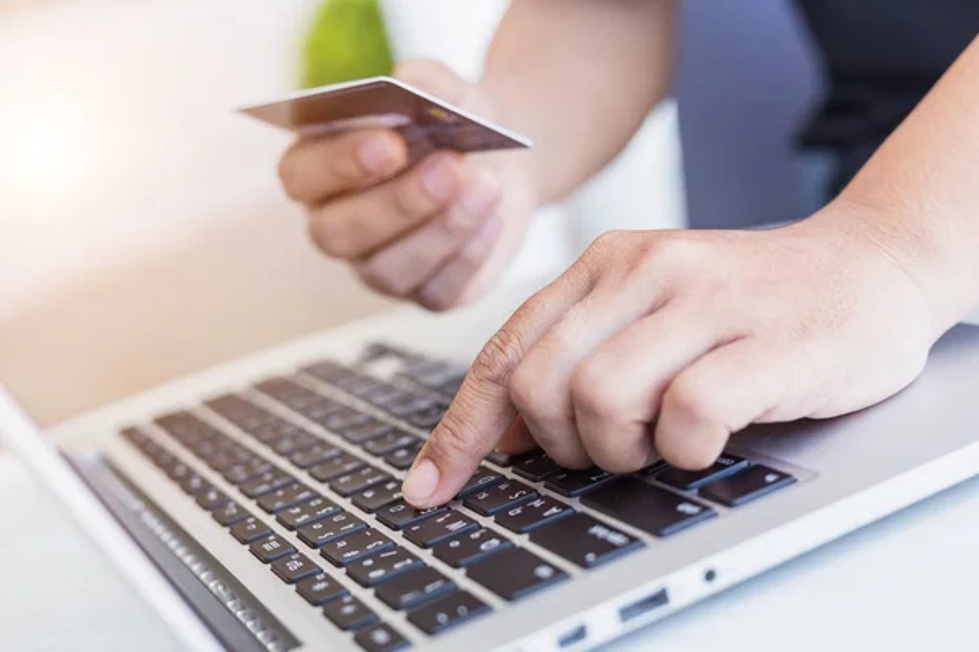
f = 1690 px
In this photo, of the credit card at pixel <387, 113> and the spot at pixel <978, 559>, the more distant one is the credit card at pixel <387, 113>.
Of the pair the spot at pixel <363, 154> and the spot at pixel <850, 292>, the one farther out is the spot at pixel <363, 154>.
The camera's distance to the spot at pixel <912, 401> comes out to 37.8 centimetres.
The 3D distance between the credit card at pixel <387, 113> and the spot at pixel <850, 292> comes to 16.5 centimetres.
